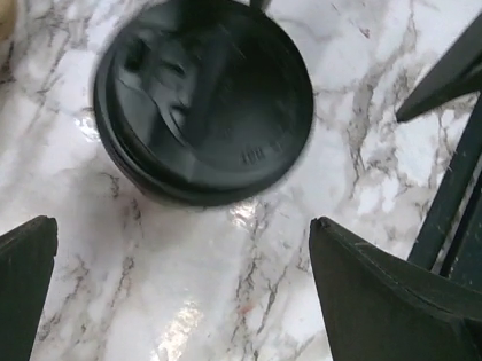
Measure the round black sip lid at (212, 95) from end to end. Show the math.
Physical span: about 8.5 cm
Edges: (103, 143), (300, 58)
Apparent span = sqrt((300 - 103)^2 + (143 - 58)^2) = 215 px
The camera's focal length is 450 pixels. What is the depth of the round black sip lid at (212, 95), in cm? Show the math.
Distance = focal length * physical span / apparent span = 450 * 8.5 / 215 = 17.8 cm
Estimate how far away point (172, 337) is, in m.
0.277
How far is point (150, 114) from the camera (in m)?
0.163
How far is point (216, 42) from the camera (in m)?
0.172
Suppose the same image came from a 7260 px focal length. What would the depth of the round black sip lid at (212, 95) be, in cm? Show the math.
Distance = focal length * physical span / apparent span = 7260 * 8.5 / 215 = 287.0 cm
